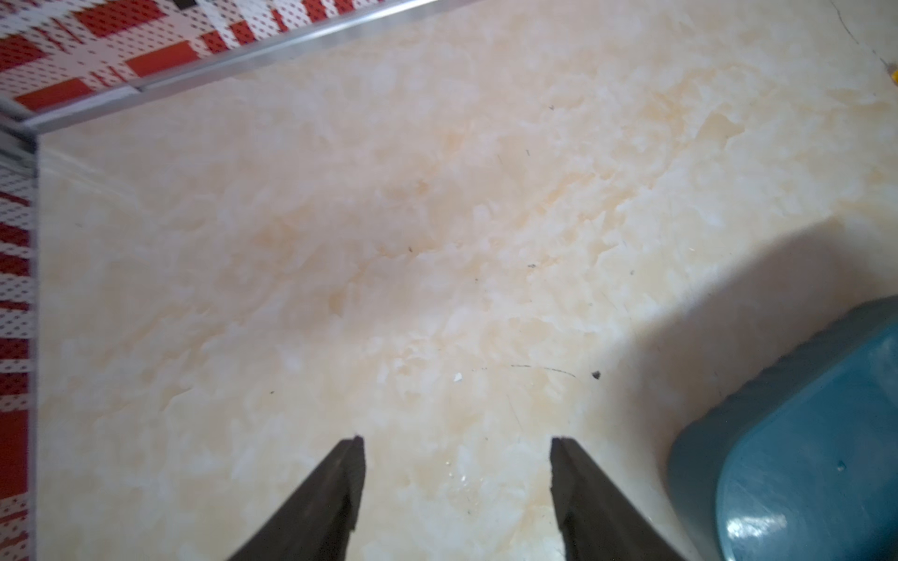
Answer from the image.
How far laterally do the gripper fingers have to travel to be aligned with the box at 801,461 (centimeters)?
The off-center distance of the box at 801,461 from the gripper centerline is 23.7 centimeters to the right.
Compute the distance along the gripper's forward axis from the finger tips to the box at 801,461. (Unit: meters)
In the gripper's forward direction, the gap from the tips to the box at 801,461 measures 0.073 meters.
